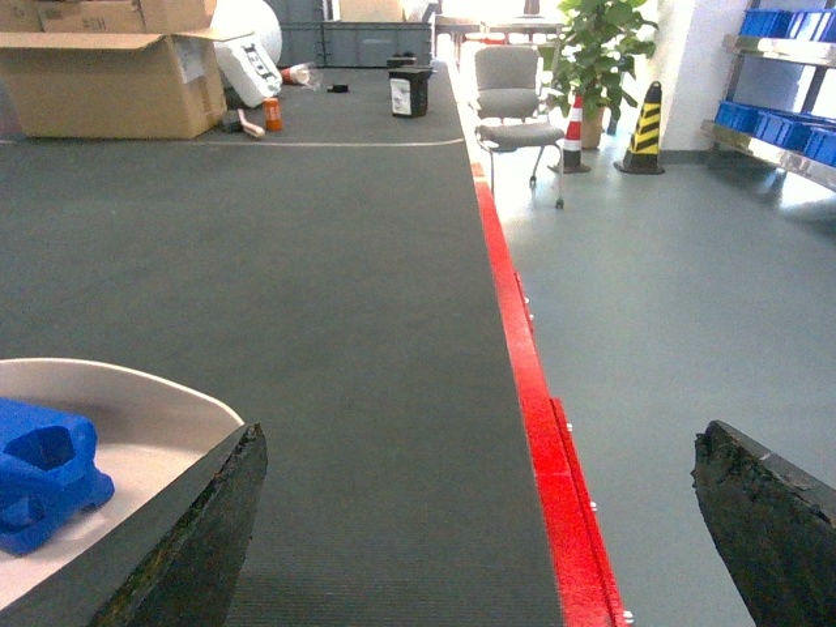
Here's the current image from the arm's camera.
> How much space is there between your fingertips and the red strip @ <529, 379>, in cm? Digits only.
44.0
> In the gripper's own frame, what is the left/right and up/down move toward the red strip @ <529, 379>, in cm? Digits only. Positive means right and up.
(8.8, -24.4)
